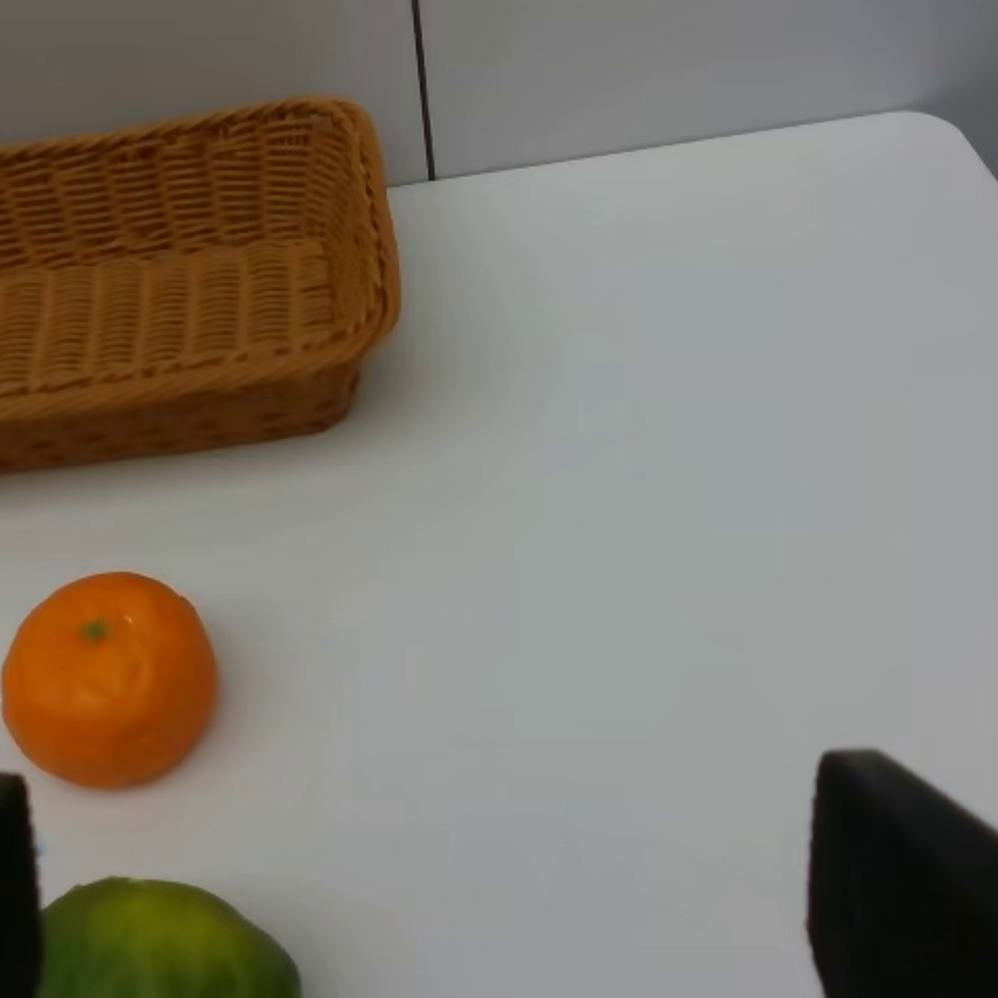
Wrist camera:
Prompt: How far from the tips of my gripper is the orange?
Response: 0.305m

